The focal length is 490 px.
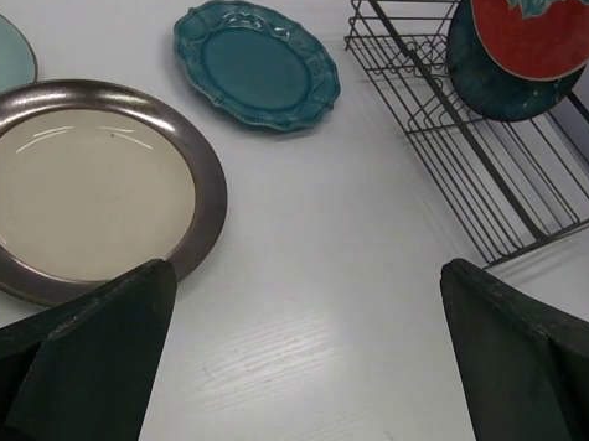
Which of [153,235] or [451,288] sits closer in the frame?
[451,288]

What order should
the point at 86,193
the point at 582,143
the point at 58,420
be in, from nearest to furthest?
the point at 58,420 < the point at 86,193 < the point at 582,143

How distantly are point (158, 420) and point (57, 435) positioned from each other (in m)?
0.309

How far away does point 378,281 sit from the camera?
0.502 meters

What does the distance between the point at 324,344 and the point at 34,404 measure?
38.1cm

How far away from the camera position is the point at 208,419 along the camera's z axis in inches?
15.11

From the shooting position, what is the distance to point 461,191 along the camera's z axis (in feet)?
2.020

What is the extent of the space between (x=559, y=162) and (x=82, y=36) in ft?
2.242

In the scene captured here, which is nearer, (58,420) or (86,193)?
(58,420)

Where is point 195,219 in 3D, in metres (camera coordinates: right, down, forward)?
(-0.088, -0.001, 0.444)

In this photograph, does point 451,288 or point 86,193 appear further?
point 86,193

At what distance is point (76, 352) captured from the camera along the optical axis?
0.095 metres

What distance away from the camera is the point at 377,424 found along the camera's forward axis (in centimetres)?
42.8

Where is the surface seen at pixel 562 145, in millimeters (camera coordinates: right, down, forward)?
(439, -123, 761)

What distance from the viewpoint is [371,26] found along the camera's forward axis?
728 millimetres

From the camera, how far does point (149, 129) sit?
1.558ft

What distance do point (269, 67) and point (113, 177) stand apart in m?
0.244

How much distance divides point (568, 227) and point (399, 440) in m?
0.360

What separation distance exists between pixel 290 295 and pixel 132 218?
160mm

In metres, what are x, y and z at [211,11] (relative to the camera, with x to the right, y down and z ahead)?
(-0.099, -0.250, 0.581)

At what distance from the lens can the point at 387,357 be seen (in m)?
0.463

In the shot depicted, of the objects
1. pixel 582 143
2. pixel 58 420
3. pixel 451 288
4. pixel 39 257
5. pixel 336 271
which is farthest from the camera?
pixel 582 143

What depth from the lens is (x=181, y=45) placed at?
0.536m
